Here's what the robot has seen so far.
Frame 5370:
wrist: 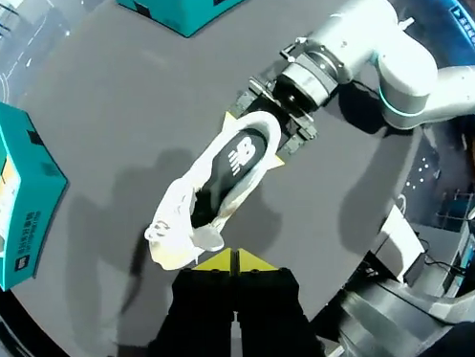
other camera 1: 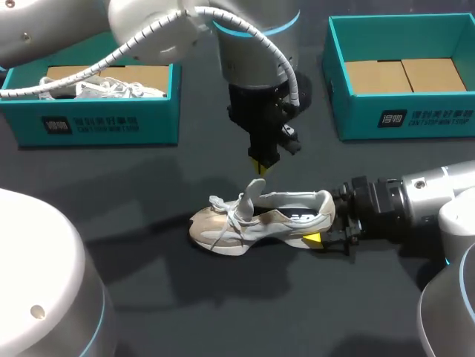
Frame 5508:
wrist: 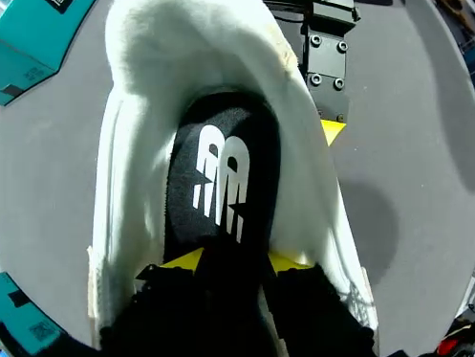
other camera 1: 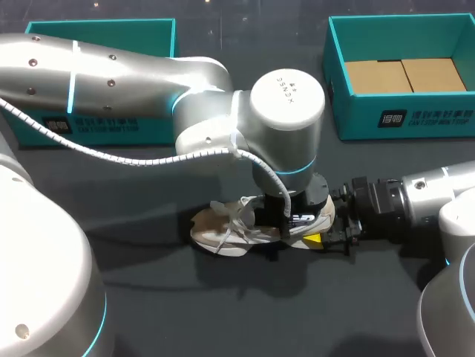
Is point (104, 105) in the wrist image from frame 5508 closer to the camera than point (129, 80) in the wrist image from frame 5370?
yes

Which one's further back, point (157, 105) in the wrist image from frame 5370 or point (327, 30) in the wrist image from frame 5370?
point (157, 105) in the wrist image from frame 5370

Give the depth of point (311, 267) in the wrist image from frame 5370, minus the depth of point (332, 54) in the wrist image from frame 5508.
0.291m

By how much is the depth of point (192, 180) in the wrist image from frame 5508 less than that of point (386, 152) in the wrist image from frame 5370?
0.268m

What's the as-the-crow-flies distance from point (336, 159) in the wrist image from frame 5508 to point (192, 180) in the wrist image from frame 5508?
0.102m

